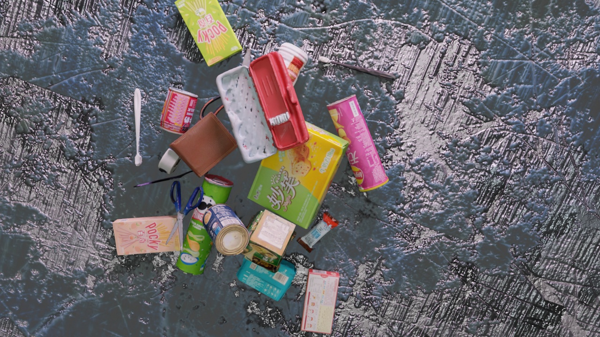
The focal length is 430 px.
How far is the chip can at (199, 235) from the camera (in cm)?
101.3
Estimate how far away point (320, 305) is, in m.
1.050
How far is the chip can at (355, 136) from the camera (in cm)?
97.3
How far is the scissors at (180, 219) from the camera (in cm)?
99.3
